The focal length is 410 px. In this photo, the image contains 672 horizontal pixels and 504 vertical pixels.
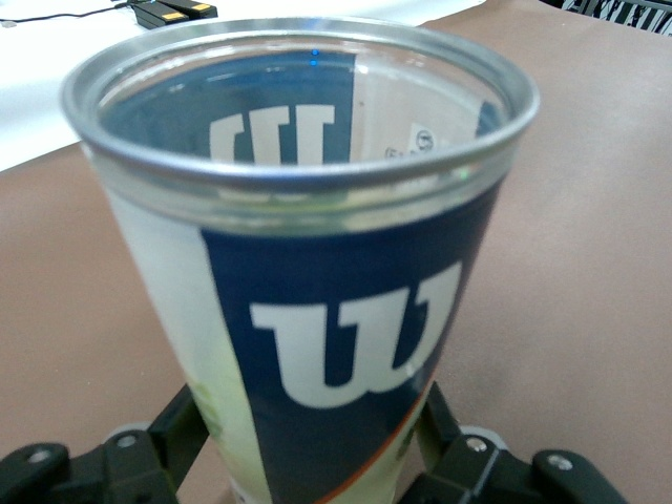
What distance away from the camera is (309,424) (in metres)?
0.101

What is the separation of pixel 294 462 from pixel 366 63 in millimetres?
127

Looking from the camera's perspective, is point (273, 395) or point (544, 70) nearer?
point (273, 395)

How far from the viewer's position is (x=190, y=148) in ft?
0.423

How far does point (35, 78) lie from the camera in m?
0.518

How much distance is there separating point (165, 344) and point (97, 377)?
4.2 centimetres

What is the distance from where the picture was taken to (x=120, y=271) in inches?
12.00

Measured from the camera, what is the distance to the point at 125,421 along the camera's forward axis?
0.229m

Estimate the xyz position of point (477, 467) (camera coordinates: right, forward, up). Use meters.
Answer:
(0.034, 0.100, -0.052)

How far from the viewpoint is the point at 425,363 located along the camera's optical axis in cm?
10.7

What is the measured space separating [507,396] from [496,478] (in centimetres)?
17.2

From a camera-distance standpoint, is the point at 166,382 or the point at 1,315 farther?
the point at 1,315

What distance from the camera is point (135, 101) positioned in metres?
0.110

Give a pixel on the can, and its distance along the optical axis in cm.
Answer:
(316, 263), 7.5 cm

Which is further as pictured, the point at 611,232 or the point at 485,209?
the point at 611,232

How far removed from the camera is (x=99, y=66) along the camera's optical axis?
0.330 ft

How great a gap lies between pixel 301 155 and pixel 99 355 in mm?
200

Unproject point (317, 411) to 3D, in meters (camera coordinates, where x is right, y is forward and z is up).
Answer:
(-0.005, 0.098, -0.037)
